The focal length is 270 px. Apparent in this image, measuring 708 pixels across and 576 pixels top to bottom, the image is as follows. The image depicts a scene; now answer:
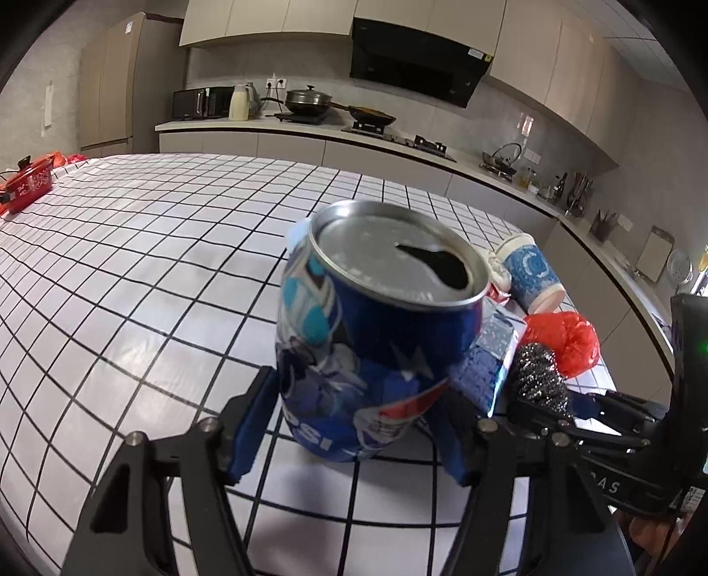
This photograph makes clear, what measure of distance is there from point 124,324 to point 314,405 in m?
0.171

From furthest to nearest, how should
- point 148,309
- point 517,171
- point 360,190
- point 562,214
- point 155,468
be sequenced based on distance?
point 517,171
point 562,214
point 360,190
point 148,309
point 155,468

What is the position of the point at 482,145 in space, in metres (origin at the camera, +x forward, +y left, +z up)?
(1.576, -1.005, 1.149)

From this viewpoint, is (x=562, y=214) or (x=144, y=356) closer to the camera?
(x=144, y=356)

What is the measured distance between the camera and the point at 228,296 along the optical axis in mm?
198

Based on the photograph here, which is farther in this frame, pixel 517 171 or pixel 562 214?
pixel 517 171

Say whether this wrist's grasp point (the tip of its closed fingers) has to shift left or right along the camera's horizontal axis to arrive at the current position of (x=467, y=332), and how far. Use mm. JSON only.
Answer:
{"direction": "right", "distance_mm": 33}

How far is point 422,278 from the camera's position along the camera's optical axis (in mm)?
69

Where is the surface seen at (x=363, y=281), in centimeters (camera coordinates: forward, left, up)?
(6.2, -0.4, 0.4)

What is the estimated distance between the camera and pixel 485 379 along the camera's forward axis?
0.416ft

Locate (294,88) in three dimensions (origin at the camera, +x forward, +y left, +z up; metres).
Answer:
(1.503, 0.379, 1.543)

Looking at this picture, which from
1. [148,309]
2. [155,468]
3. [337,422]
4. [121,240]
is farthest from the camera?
[121,240]

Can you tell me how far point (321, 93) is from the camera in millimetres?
1356

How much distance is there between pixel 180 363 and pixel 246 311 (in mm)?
64

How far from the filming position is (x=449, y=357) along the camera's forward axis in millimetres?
67

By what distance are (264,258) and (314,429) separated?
18.4 centimetres

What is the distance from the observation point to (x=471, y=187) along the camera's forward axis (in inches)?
54.07

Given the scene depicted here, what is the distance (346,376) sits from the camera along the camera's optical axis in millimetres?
72

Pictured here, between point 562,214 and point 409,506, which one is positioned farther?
point 562,214

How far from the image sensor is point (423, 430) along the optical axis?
0.146 metres

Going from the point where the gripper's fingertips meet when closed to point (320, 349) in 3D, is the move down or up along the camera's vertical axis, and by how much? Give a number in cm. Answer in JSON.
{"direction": "up", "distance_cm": 2.2}

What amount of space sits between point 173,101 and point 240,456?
7.351 feet

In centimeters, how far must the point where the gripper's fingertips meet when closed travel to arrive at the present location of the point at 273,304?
9.6

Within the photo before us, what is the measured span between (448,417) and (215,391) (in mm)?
127

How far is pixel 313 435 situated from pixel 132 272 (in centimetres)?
22.1

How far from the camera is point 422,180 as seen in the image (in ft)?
4.635

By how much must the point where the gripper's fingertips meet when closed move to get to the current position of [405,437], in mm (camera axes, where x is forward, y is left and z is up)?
(12, -35, -45)
